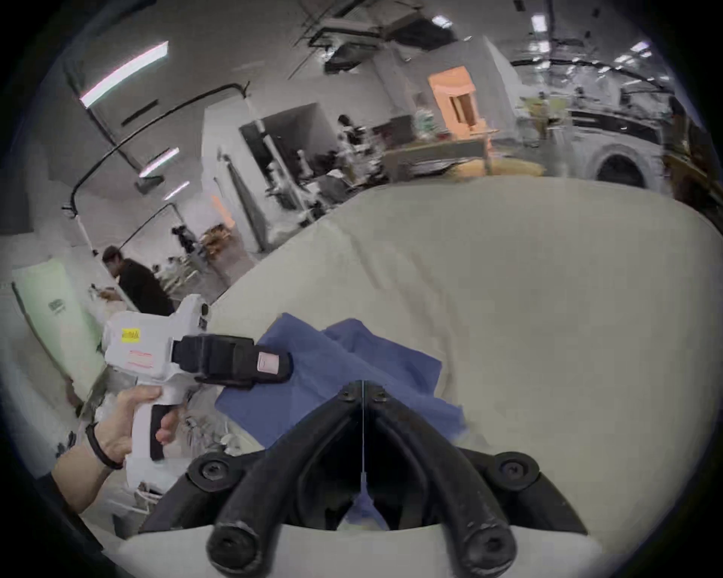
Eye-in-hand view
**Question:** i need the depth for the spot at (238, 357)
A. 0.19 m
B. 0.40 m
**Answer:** A

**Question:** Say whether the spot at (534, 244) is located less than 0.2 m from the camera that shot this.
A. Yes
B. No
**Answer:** B

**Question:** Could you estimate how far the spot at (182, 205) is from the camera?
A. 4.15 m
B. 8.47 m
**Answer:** A

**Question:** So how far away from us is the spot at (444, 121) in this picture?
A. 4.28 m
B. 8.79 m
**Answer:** A

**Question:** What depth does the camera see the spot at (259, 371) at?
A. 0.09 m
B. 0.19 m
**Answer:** B

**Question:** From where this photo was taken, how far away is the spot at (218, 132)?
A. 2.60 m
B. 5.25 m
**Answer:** A

